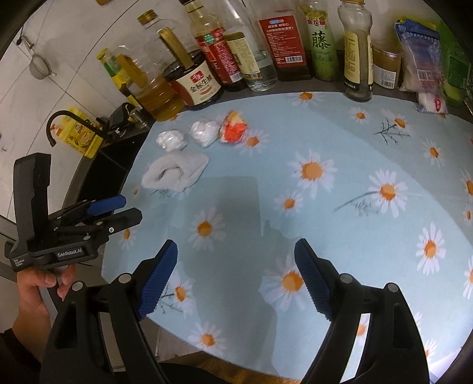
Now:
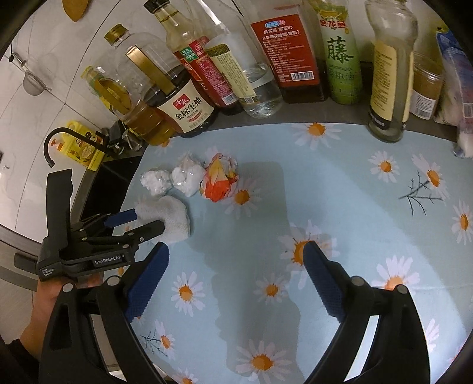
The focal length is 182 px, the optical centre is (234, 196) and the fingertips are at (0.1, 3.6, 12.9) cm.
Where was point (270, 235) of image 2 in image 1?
[280, 163]
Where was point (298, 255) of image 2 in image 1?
[306, 173]
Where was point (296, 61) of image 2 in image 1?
[290, 48]
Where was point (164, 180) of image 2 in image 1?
[180, 138]
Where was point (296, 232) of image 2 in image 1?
[300, 158]
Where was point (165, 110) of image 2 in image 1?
[183, 82]
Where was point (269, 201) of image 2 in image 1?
[275, 141]
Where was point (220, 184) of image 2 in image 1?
[238, 126]
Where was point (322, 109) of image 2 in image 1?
[309, 85]
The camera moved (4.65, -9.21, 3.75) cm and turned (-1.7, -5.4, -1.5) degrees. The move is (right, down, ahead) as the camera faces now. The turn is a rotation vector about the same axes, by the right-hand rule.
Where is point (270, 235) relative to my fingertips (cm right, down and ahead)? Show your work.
In image 1: (280, 163)
Lens distortion: small
With the camera's turn undone = (280, 163) rotated by (1.7, 5.4, 1.5) degrees = (300, 158)
Shift in y = 158 − 235 = -77 px
Pixels from centre = 158 − 196 = -38 px
Depth = (focal length × move down − pixels from centre × move ahead) / shift = (182 × (-9.21) − (-38) × 3.75) / (-77) = (-1676.22 − (-142.5)) / (-77) = -1533.72 / (-77) = 19.9 cm
Right of the camera ≈ 4.2 cm
Down from the camera ≈ 4.5 cm
Offset = (right, down, depth) − fingertips = (4.2, 4.5, 19.9) − (0.1, 3.6, 12.9) = (4.1, 0.9, 7.0) cm
Between the fingers? no
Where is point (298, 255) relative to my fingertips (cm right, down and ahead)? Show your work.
In image 1: (306, 173)
Lens distortion: too large to triangulate
Depth by eye ≈ 16.9 cm
Right of the camera ≈ 6.5 cm
Down from the camera ≈ 6.0 cm
Offset = (right, down, depth) − fingertips = (6.5, 6.0, 16.9) − (0.1, 3.6, 12.9) = (6.4, 2.4, 4.0) cm
Between the fingers? no
